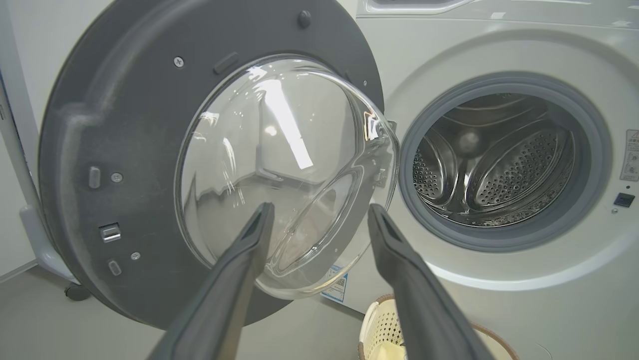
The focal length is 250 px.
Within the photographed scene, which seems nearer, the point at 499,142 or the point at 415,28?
the point at 415,28

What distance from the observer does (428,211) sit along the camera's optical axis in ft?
1.694

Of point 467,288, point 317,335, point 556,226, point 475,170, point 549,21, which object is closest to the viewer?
point 549,21

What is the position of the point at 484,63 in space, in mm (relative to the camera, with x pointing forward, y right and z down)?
(394, 270, -182)

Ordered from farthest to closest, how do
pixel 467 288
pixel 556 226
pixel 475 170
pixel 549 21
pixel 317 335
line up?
pixel 475 170 > pixel 317 335 > pixel 467 288 > pixel 556 226 > pixel 549 21

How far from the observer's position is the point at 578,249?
41.6 cm

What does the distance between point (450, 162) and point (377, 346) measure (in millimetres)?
554

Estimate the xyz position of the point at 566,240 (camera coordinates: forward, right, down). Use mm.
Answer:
(424, 443, 120)

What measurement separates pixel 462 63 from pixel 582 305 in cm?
49.0

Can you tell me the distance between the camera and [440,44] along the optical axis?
40.2cm

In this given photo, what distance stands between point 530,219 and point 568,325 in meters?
0.221

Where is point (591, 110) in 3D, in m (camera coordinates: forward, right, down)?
(0.356, 0.416, -0.098)

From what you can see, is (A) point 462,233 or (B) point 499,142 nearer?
(A) point 462,233

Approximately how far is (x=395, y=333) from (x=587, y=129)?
0.544m

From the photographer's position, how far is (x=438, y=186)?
793mm

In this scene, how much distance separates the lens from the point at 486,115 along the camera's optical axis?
0.649 m

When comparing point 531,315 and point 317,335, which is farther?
point 317,335

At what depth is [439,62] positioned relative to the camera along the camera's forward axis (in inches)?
16.45

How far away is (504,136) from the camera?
67.0cm

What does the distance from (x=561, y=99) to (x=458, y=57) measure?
0.169m

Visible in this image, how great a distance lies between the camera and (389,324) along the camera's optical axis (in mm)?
575

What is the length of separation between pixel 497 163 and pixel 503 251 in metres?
0.334

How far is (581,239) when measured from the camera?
1.349ft
